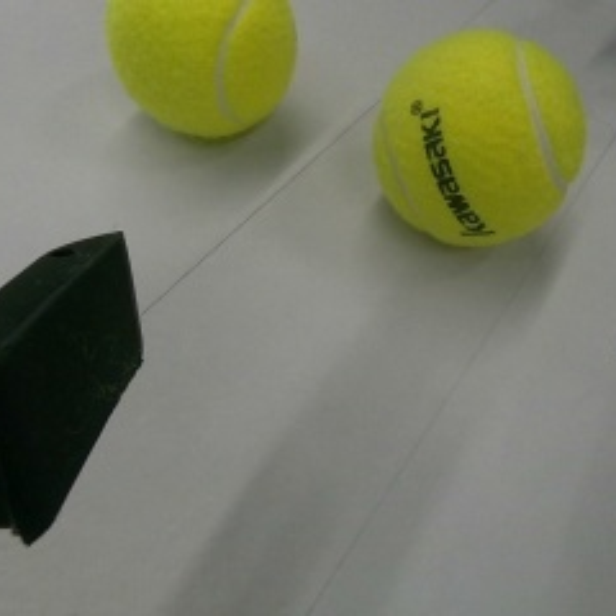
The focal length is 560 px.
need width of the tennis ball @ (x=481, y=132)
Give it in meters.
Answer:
Around 0.061m, I'd say.
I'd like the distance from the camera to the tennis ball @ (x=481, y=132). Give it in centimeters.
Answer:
15.3cm.
